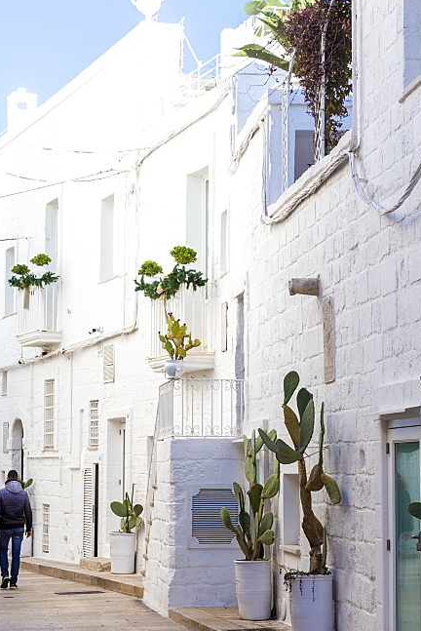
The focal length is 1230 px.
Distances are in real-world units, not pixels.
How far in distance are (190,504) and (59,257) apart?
30.8 feet

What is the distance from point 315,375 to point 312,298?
719mm

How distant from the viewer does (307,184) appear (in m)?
11.7

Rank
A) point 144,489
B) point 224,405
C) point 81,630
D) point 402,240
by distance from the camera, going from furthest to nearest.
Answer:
point 144,489 → point 224,405 → point 81,630 → point 402,240

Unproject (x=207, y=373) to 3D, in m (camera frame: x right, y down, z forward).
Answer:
(-0.05, 0.77, 16.42)

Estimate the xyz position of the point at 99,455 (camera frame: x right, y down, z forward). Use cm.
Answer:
(-180, 229, 2001)

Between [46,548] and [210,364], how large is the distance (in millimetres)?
8020

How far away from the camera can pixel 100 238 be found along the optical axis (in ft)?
66.8

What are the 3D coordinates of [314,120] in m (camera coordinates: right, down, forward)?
(1.11, -2.08, 13.28)

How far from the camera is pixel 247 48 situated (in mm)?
14442

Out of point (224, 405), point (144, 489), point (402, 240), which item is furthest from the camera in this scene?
point (144, 489)

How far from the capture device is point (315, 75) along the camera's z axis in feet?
40.5

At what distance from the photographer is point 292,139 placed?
13.6 meters

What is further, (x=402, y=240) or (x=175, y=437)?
(x=175, y=437)

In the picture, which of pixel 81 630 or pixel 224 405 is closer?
pixel 81 630

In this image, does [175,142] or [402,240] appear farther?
[175,142]

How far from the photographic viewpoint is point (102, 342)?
20.1m

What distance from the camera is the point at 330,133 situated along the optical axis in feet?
41.5

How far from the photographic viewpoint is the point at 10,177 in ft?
83.3

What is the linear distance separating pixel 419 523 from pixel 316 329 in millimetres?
3175

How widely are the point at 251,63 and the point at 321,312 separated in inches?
213

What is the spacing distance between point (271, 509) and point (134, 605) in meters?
2.84

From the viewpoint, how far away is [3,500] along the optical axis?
16884mm
